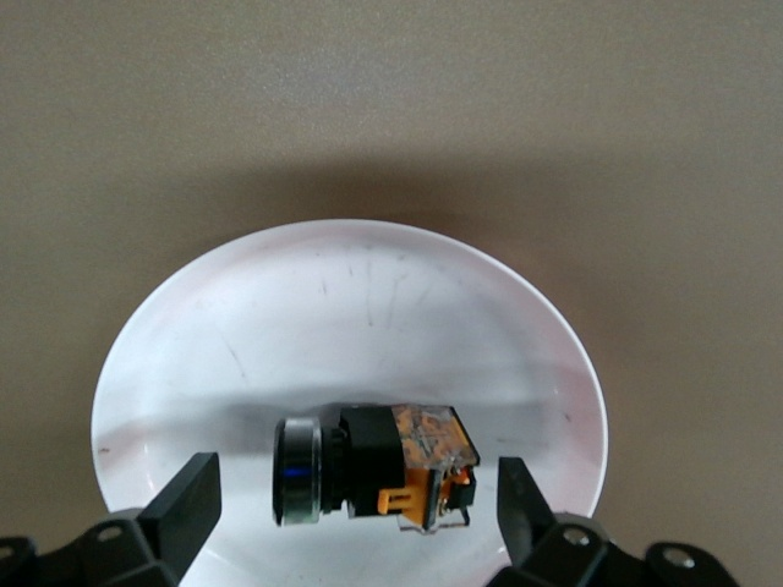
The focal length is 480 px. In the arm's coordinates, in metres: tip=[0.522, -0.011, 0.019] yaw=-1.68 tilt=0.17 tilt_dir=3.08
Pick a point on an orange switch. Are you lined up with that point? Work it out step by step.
Orange switch: at (373, 471)
Spot straight below the gripper: (363, 468)
Gap right in the picture: about 0.005 m
Gap up in the picture: about 0.005 m
Picture right, in the arm's axes = (cos(yaw), sin(yaw)) = (cos(-1.68), sin(-1.68)) = (-0.109, -0.994)
Picture up, in the arm's axes = (-sin(yaw), cos(yaw)) = (0.994, -0.109)
Move = gap right * picture right + gap up * picture up = 0.005 * (-0.109, -0.994) + 0.005 * (0.994, -0.109) = (0.004, -0.006) m
Target = tip + move = (0.522, -0.011) + (0.004, -0.006) = (0.526, -0.017) m
Distance to move = sqrt(0.004^2 + (-0.006)^2) = 0.007 m
Lined up (within 0.02 m)? 0.007 < 0.02, so yes
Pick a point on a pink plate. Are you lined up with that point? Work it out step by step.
Pink plate: at (354, 307)
Spot straight below the gripper: (363, 468)
Gap right in the picture: about -0.003 m
Gap up in the picture: about 0.051 m
Picture right, in the arm's axes = (cos(yaw), sin(yaw)) = (cos(-1.68), sin(-1.68)) = (-0.109, -0.994)
Picture up, in the arm's axes = (-sin(yaw), cos(yaw)) = (0.994, -0.109)
Move = gap right * picture right + gap up * picture up = -0.003 * (-0.109, -0.994) + 0.051 * (0.994, -0.109) = (0.051, -0.003) m
Target = tip + move = (0.522, -0.011) + (0.051, -0.003) = (0.573, -0.014) m
Distance to move = sqrt(0.051^2 + (-0.003)^2) = 0.051 m
Lined up (within 0.02 m)? 0.051 >= 0.02, so no
